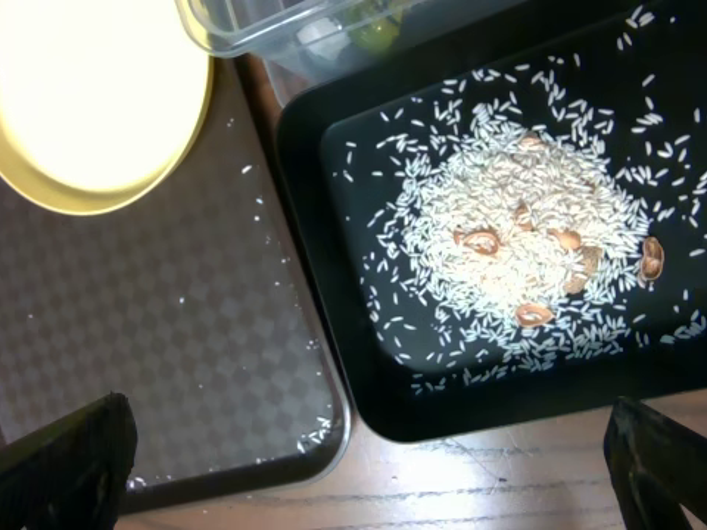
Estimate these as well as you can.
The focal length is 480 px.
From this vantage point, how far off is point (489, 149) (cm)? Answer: Around 25.1 cm
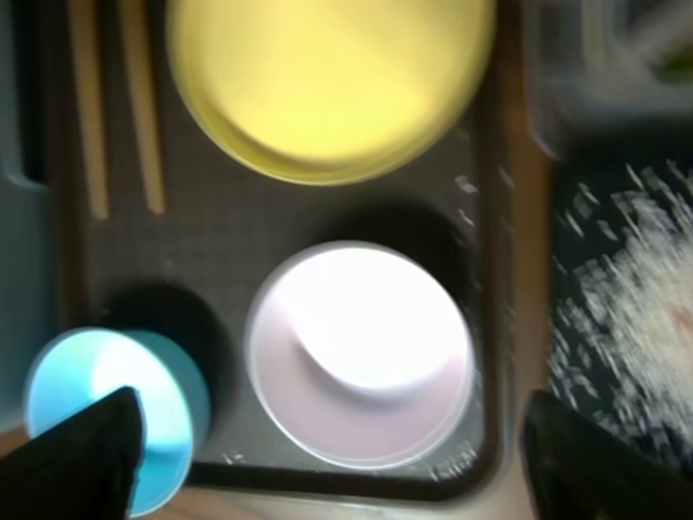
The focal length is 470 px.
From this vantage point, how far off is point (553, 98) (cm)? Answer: Around 26.1 cm
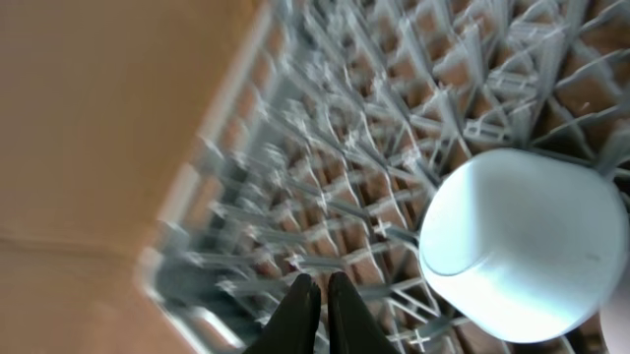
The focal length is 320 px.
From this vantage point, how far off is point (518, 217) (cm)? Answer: Around 17.8 cm
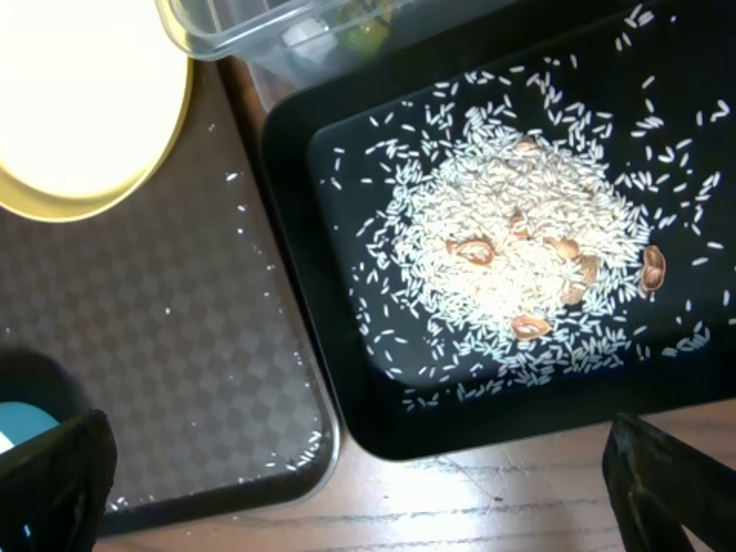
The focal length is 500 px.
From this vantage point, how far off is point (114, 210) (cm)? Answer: Around 30.7 cm
